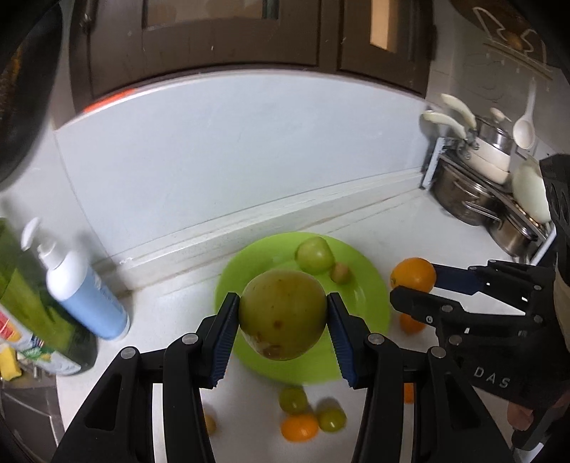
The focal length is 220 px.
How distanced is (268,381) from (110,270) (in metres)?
0.257

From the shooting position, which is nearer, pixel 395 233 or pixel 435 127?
pixel 395 233

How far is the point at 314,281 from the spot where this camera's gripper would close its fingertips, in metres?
0.028

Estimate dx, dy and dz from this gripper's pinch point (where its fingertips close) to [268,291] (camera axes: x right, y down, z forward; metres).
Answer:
(-0.006, -0.011, -0.027)

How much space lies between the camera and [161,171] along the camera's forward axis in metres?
0.214

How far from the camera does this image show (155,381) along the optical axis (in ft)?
0.201

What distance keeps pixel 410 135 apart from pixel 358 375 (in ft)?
1.692

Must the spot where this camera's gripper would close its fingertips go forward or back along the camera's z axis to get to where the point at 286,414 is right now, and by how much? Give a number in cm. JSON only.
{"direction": "forward", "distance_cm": 4.3}

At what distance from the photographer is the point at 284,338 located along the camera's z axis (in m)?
0.094

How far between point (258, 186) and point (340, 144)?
0.502 ft

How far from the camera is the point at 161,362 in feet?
0.214

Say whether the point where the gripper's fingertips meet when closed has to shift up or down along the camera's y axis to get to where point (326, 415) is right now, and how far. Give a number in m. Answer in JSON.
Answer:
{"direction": "down", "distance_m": 0.129}

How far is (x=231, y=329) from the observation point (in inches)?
3.75

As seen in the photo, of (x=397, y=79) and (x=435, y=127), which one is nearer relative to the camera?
(x=397, y=79)

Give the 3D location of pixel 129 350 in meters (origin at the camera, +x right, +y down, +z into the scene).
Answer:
(-0.060, 0.043, 0.063)

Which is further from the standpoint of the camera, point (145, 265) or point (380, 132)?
point (380, 132)

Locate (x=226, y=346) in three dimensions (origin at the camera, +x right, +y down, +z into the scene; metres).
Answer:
(-0.024, 0.045, 0.086)

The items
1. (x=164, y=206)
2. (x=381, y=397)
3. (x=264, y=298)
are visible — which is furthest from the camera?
(x=164, y=206)

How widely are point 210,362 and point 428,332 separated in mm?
294

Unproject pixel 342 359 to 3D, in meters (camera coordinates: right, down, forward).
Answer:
(0.025, 0.049, 0.079)

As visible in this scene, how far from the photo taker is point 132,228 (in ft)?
0.767

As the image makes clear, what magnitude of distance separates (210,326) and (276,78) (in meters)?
0.259

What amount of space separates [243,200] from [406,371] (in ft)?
0.925

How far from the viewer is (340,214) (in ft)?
1.346

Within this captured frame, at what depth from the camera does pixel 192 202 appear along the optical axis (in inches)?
10.28

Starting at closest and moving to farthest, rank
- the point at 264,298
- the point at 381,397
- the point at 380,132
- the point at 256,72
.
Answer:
the point at 381,397 < the point at 264,298 < the point at 256,72 < the point at 380,132

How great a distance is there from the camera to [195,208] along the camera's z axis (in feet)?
0.884
